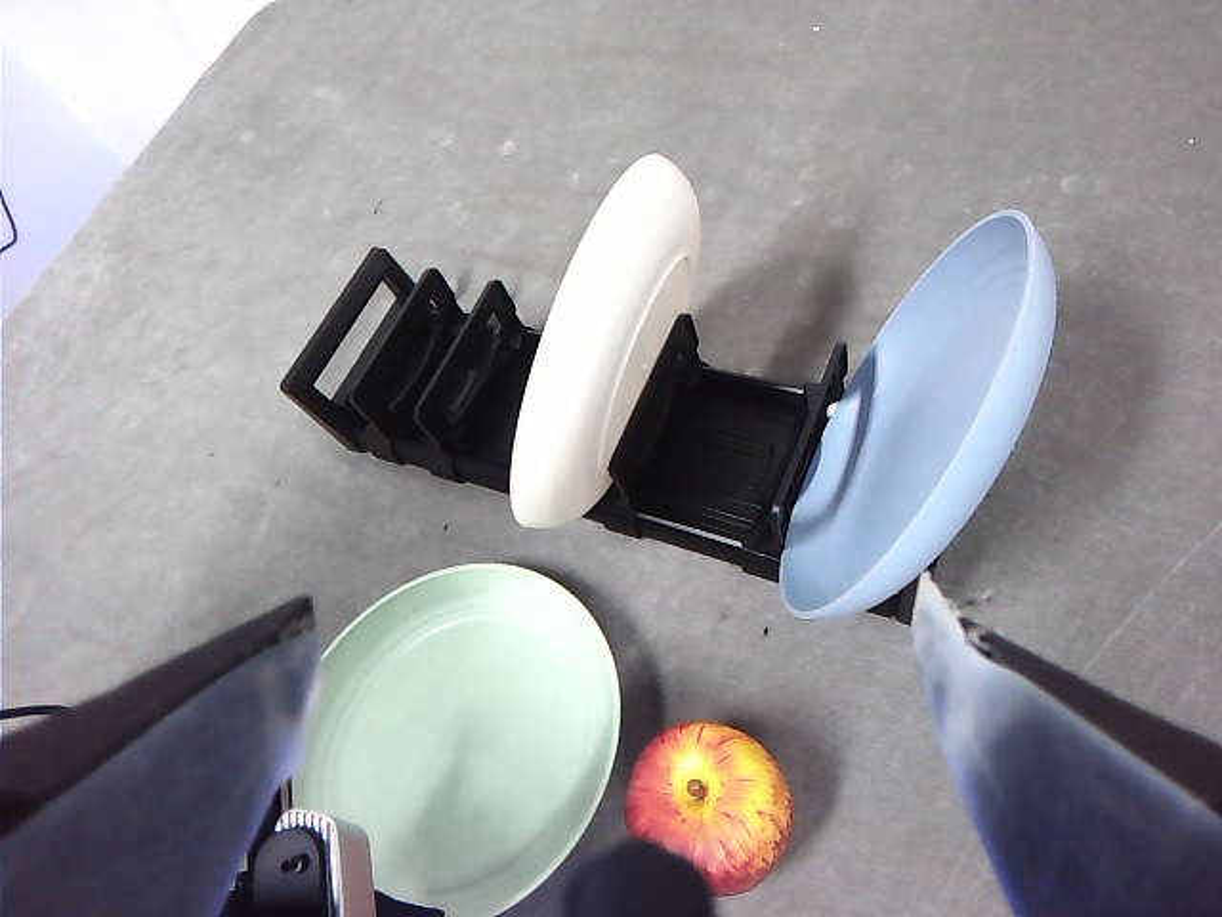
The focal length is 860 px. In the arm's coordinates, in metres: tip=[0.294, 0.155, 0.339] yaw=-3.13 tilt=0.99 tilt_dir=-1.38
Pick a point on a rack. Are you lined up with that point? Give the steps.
Rack: pixel (707, 449)
Where the gripper would land if lowered straight down: (800, 900)
Gap right in the image ≈ -0.028 m
Gap up in the image ≈ 0.238 m
Image right, in the arm's axes = (cos(yaw), sin(yaw)) = (cos(-3.13), sin(-3.13)) = (-1.000, -0.012)
Image up, in the arm's axes = (-sin(yaw), cos(yaw)) = (0.012, -1.000)
Move = gap right × image right + gap up × image up = -0.028 × (-1.000, -0.012) + 0.238 × (0.012, -1.000) = (0.031, -0.238) m
New position = tip + move = (0.294, 0.155) + (0.031, -0.238) = (0.325, -0.083) m
Distance to move = √(0.031² + (-0.238)²) = 0.240 m
Lined up (within 0.02 m)? 0.240 ≥ 0.02, so no
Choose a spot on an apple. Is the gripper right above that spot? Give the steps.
Apple: pixel (707, 805)
Where the gripper would land if lowered straight down: (800, 900)
Gap right in the image ≈ -0.031 m
Gap up in the image ≈ 0.029 m
Image right, in the arm's axes = (cos(yaw), sin(yaw)) = (cos(-3.13), sin(-3.13)) = (-1.000, -0.012)
Image up, in the arm's axes = (-sin(yaw), cos(yaw)) = (0.012, -1.000)
Move = gap right × image right + gap up × image up = -0.031 × (-1.000, -0.012) + 0.029 × (0.012, -1.000) = (0.031, -0.029) m
New position = tip + move = (0.294, 0.155) + (0.031, -0.029) = (0.325, 0.126) m
Distance to move = √(0.031² + (-0.029)²) = 0.042 m
Lined up (within 0.02 m)? 0.042 ≥ 0.02, so no
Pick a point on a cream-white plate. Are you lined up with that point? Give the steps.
Cream-white plate: pixel (602, 344)
Where the gripper would land if lowered straight down: (800, 900)
Gap right in the image ≈ -0.045 m
Gap up in the image ≈ 0.180 m
Image right, in the arm's axes = (cos(yaw), sin(yaw)) = (cos(-3.13), sin(-3.13)) = (-1.000, -0.012)
Image up, in the arm's axes = (-sin(yaw), cos(yaw)) = (0.012, -1.000)
Move = gap right × image right + gap up × image up = -0.045 × (-1.000, -0.012) + 0.180 × (0.012, -1.000) = (0.047, -0.179) m
New position = tip + move = (0.294, 0.155) + (0.047, -0.179) = (0.341, -0.024) m
Distance to move = √(0.047² + (-0.179)²) = 0.185 m
Lined up (within 0.02 m)? 0.185 ≥ 0.02, so no
